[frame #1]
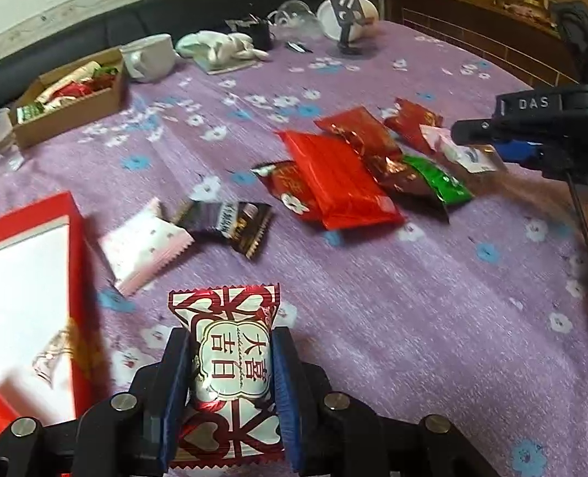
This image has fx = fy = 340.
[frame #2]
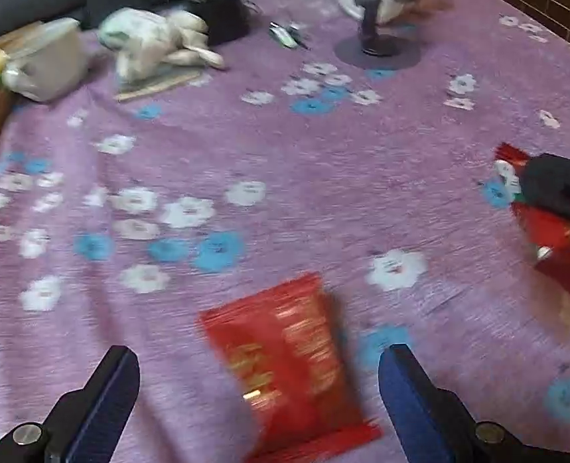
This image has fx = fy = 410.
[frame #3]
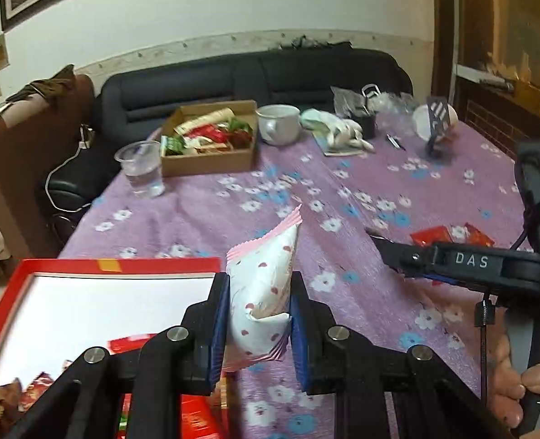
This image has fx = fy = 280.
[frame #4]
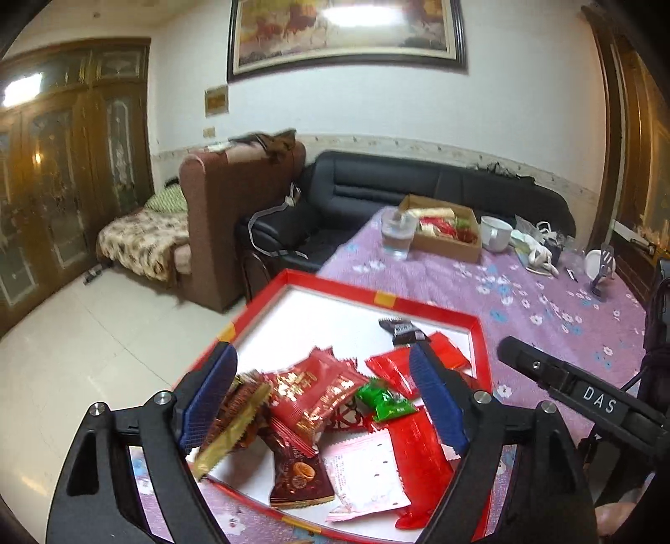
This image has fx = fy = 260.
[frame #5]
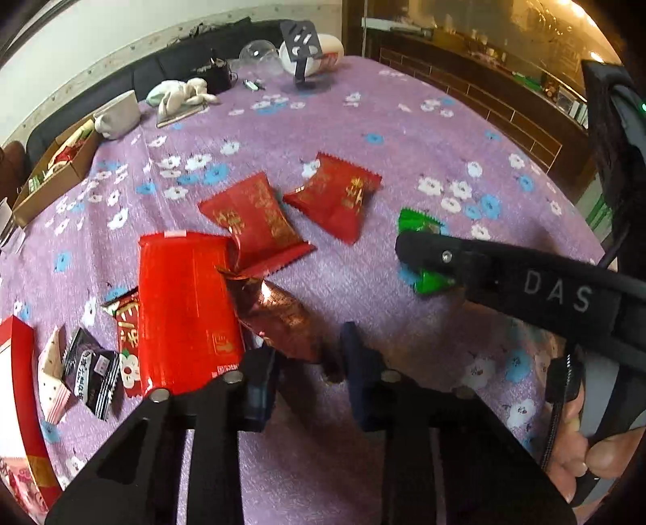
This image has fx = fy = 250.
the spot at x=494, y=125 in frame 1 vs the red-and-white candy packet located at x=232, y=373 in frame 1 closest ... red-and-white candy packet located at x=232, y=373 in frame 1
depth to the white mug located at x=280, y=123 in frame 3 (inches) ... 19.7
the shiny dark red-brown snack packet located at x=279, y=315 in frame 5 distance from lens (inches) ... 4.1
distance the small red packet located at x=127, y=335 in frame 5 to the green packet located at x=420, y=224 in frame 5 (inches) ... 6.8
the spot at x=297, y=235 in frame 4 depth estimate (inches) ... 52.6
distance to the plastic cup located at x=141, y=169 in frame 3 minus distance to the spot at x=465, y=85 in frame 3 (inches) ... -27.5
